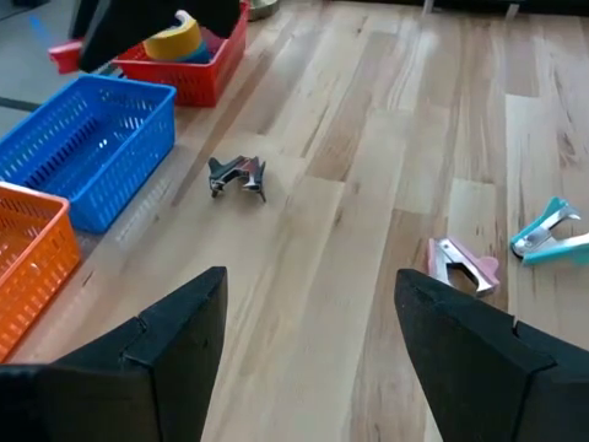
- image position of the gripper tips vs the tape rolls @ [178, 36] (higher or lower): Lower
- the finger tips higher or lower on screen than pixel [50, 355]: Higher
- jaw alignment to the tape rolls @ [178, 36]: Left by 11 cm, then up by 10 cm
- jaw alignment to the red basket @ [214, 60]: Left by 8 cm, then up by 7 cm
